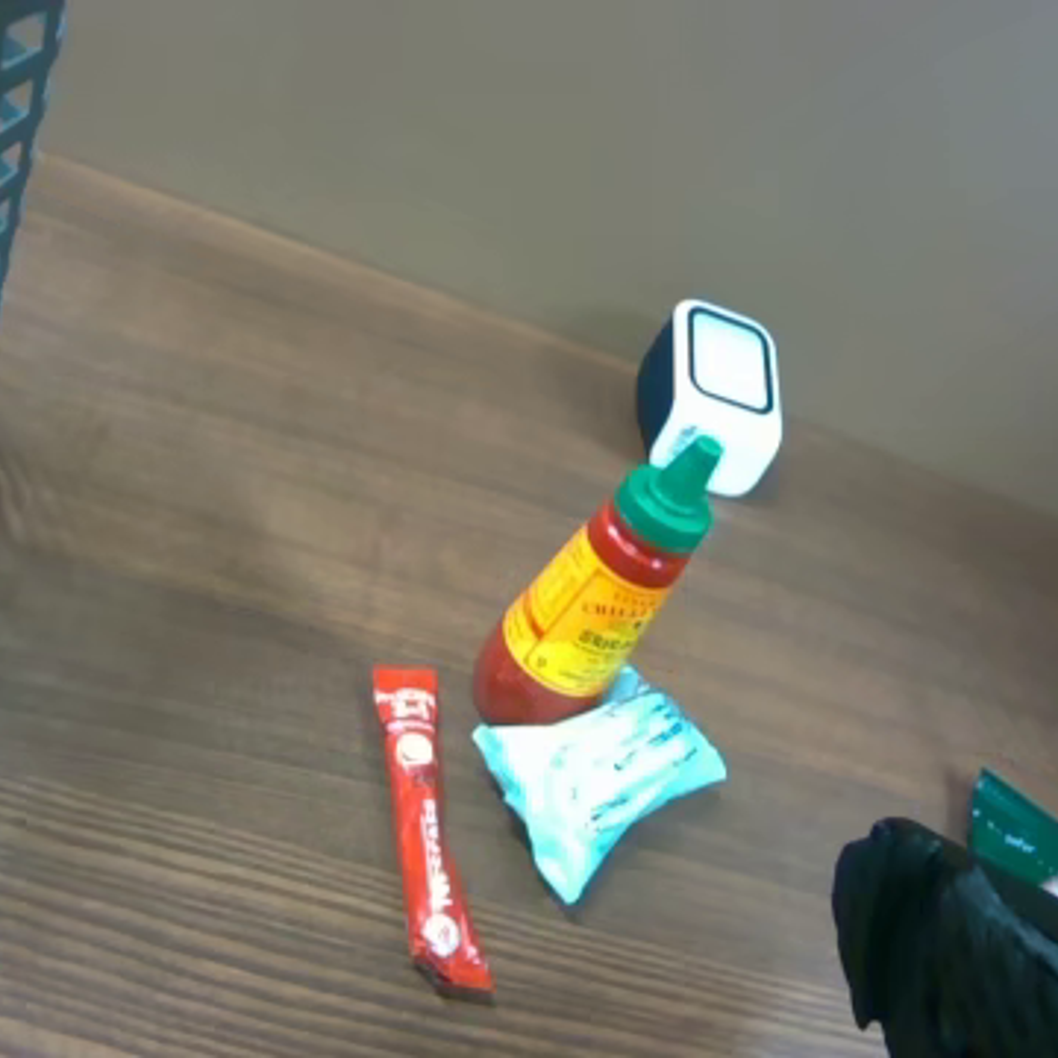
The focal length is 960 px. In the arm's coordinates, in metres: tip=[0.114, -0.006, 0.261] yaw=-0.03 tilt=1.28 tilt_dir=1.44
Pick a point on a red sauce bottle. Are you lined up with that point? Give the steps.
Red sauce bottle: pixel (562, 642)
Spot straight below the gripper: below the picture
Error right in the picture ≈ 0.154 m
Error up in the picture ≈ 0.236 m
Picture right, in the arm's axes = (cos(yaw), sin(yaw)) = (cos(-0.03), sin(-0.03)) = (1.000, -0.030)
Picture up, in the arm's axes = (-sin(yaw), cos(yaw)) = (0.030, 1.000)
Move = error right * picture right + error up * picture up = 0.154 * (1.000, -0.030) + 0.236 * (0.030, 1.000) = (0.161, 0.231) m
Goal = tip + move = (0.114, -0.006) + (0.161, 0.231) = (0.275, 0.225) m
Distance to move = sqrt(0.161^2 + 0.231^2) = 0.282 m
Lined up (within 0.02 m)? 0.282 >= 0.02, so no
